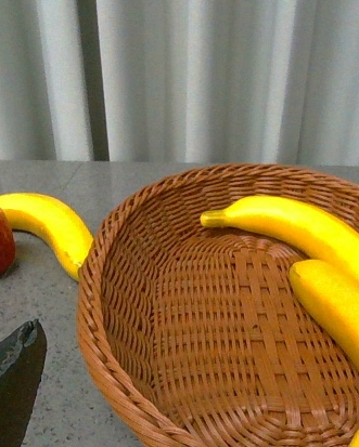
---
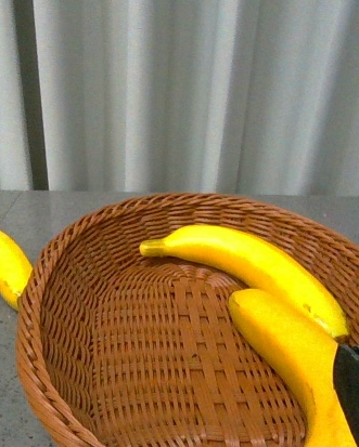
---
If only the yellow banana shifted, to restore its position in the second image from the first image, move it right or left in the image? Left.
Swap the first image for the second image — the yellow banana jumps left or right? Left.
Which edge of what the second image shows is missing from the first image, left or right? Right.
